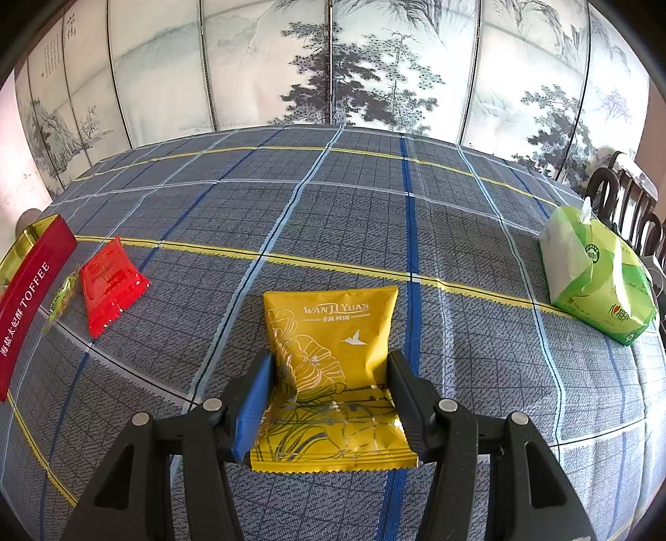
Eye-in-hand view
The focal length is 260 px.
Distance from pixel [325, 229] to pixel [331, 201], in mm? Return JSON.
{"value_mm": 42}
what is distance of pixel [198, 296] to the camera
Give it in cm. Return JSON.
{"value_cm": 15.1}
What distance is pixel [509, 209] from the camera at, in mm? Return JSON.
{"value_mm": 230}
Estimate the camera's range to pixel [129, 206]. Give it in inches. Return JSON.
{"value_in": 9.5}
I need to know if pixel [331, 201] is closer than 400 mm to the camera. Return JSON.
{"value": true}
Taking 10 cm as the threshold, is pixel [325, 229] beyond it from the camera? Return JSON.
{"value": true}
